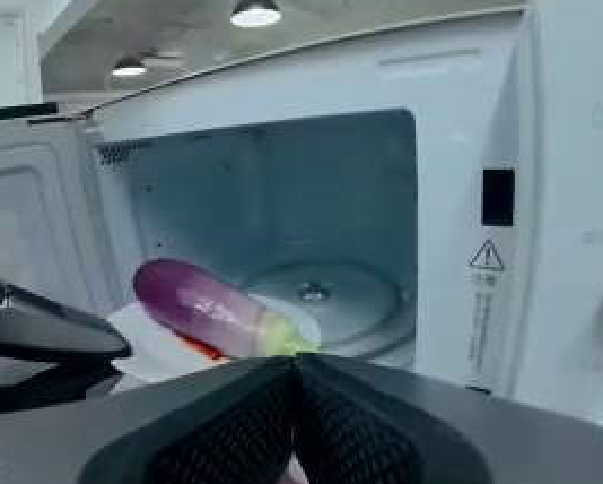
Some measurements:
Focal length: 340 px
how far past the point at (32, 288) is the point at (294, 173), depth-wise 20.7 centimetres
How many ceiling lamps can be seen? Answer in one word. Two
Distance, the point at (308, 1) to the eggplant near (213, 301)? 558.9 centimetres
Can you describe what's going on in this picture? A white microwave stands open, with a round glass turntable inside. In front of it, a purple eggplant with a pale green end rests on a white plate, along with something orange-red partly hidden beneath it. Dark gripper fingers reach in from the bottom of the view, and lamps hang from the ceiling in the background.
